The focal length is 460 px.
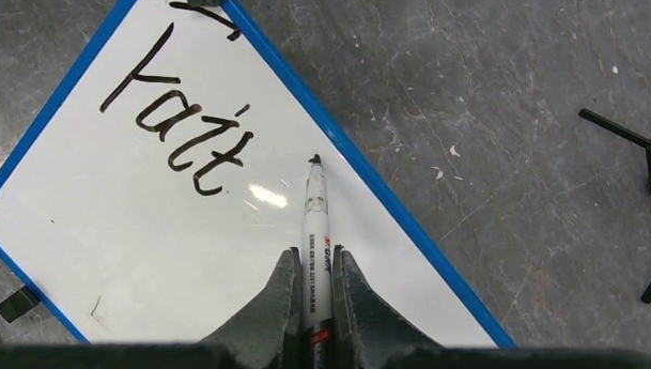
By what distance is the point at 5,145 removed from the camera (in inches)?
11.71

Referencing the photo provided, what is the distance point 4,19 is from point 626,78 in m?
0.529

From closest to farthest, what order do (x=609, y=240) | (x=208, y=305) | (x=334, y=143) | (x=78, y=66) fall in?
(x=334, y=143) → (x=78, y=66) → (x=208, y=305) → (x=609, y=240)

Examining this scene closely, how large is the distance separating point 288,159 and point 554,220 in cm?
30.9

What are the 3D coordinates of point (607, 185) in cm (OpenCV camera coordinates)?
(26.6, 0.1, 43.3)

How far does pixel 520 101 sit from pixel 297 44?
0.673 feet

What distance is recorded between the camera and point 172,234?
228mm

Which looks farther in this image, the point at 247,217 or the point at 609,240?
the point at 609,240

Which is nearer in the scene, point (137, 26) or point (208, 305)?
point (137, 26)

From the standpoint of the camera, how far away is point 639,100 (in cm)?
45.8

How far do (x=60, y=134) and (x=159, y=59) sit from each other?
2.80 inches

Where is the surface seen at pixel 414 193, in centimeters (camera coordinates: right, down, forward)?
(7.2, 0.7, 37.5)

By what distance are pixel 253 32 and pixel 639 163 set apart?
426mm

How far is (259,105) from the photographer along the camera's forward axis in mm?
195

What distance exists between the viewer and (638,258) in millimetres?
433

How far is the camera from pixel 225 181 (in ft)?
0.691

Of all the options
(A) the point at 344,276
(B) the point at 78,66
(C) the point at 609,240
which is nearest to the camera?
(A) the point at 344,276

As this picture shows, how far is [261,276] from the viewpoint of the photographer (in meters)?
0.222

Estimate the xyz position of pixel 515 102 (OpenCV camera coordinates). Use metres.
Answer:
(0.169, -0.073, 0.415)

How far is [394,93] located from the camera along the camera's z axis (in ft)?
1.253

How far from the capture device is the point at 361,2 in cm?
38.4

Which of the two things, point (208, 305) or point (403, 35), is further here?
point (403, 35)

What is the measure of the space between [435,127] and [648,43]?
0.871 feet
